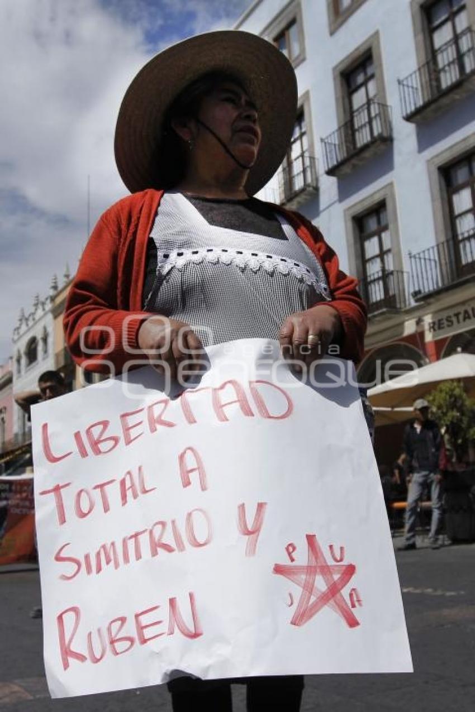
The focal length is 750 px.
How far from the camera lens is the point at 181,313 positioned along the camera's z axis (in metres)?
1.55

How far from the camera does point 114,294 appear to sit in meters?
1.57

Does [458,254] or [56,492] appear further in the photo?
[458,254]

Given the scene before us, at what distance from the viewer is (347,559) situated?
1.26 m

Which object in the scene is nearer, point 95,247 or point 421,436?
point 95,247

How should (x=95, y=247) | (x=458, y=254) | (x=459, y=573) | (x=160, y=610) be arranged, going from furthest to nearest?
(x=458, y=254), (x=459, y=573), (x=95, y=247), (x=160, y=610)

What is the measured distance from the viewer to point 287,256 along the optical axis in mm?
1644

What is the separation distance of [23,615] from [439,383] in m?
6.56

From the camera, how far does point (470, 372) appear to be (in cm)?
955

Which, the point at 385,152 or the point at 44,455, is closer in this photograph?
the point at 44,455

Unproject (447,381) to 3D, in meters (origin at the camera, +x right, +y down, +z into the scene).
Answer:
(2.74, 0.33, 9.84)

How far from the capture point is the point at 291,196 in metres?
18.5

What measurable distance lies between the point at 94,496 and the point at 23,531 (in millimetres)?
7586

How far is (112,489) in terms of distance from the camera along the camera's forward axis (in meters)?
1.34

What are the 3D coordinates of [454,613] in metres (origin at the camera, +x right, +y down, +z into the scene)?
(1.14, 1.35, 3.95)

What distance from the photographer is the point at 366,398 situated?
5.11 ft

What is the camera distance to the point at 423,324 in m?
14.9

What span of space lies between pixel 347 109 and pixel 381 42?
167 centimetres

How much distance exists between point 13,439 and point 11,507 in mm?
37020

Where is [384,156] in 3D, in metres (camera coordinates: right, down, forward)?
(3.14, -4.27, 16.11)

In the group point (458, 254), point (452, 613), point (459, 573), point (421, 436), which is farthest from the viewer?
point (458, 254)

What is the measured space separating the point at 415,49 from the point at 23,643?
14549mm

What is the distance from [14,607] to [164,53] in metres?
4.64
